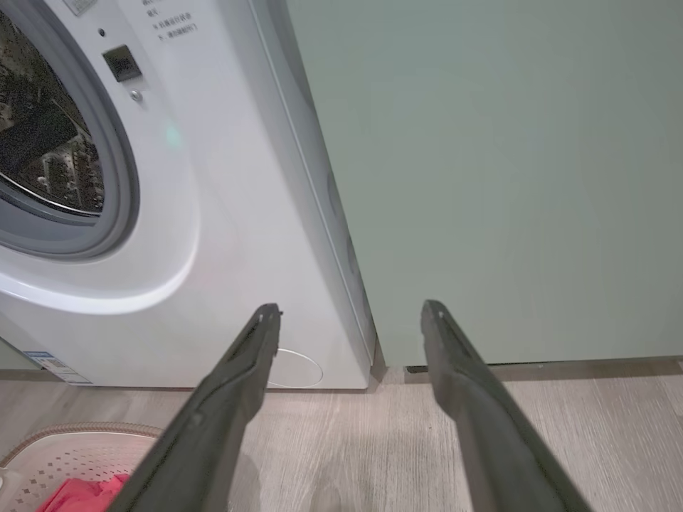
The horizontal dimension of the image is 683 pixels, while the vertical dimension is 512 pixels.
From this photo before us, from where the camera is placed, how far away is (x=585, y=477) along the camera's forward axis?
1.312 ft

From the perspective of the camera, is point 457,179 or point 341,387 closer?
point 457,179

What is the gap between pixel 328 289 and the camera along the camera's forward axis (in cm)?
37.7

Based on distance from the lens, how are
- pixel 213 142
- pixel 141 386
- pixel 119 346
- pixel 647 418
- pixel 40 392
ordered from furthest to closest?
1. pixel 40 392
2. pixel 141 386
3. pixel 119 346
4. pixel 647 418
5. pixel 213 142

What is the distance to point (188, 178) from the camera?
1.037ft

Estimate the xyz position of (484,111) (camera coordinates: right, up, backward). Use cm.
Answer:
(10.0, 10.1, -24.2)

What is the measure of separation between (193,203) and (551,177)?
30.9cm

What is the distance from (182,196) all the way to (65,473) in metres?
0.449

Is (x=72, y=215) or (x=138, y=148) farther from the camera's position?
(x=72, y=215)

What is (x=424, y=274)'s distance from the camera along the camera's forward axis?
352 mm

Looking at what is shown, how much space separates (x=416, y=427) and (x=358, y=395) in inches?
3.91

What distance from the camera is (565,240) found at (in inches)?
12.10

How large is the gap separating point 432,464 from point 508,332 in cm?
20.2

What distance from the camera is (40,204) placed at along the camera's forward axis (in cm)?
46.8

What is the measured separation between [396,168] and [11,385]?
989 millimetres

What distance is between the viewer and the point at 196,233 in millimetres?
348

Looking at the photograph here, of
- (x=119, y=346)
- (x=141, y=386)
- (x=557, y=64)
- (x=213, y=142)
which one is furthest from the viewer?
(x=141, y=386)

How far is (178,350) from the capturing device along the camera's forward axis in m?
0.512

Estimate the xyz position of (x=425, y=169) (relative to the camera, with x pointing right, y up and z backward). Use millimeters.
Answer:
(66, 68, -276)

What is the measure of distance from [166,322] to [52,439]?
0.210m

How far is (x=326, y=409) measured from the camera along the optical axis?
0.542 meters

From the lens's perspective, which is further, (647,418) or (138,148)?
(647,418)

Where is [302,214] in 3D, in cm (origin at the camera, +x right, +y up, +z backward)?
(-3.5, 3.7, -31.6)
